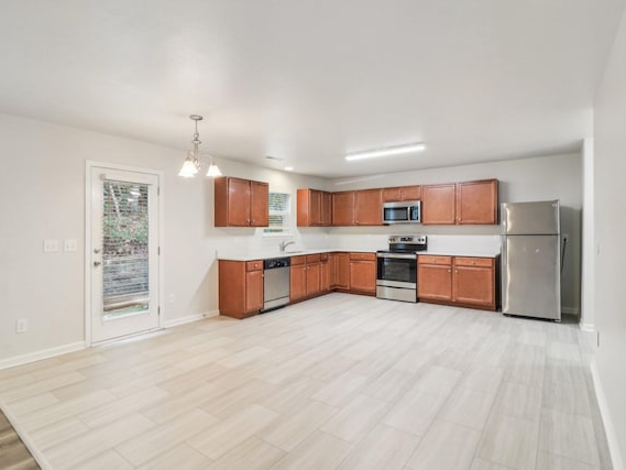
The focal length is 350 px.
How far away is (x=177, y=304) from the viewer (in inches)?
194

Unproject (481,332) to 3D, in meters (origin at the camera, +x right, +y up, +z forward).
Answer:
(2.17, -1.26, 4.43)

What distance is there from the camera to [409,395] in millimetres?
2803

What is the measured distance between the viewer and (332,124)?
12.6 ft

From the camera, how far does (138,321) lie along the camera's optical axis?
14.7 ft

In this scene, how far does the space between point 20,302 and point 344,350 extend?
3.43 metres

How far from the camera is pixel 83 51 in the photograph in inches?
88.5

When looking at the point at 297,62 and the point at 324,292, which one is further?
the point at 324,292

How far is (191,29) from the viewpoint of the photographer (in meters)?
2.01

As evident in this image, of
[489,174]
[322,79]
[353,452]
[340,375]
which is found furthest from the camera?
[489,174]

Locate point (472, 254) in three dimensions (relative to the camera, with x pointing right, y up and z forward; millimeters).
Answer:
(2652, -330, 5725)

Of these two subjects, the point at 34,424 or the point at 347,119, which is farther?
the point at 347,119

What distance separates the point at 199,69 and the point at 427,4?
1592 mm

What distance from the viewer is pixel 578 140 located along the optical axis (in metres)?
4.55

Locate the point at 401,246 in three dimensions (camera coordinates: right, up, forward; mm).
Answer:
(1747, -219, 6843)

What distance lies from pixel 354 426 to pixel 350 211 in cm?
537

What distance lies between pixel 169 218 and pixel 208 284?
1.19 m

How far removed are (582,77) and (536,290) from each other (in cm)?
327

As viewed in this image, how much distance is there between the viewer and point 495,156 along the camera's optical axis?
5517 mm

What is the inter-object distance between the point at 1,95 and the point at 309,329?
395 centimetres

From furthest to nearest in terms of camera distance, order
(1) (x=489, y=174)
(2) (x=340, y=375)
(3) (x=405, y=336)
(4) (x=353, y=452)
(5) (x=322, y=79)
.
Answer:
1. (1) (x=489, y=174)
2. (3) (x=405, y=336)
3. (2) (x=340, y=375)
4. (5) (x=322, y=79)
5. (4) (x=353, y=452)

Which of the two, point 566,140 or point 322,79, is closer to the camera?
point 322,79

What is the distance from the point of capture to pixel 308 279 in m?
6.43
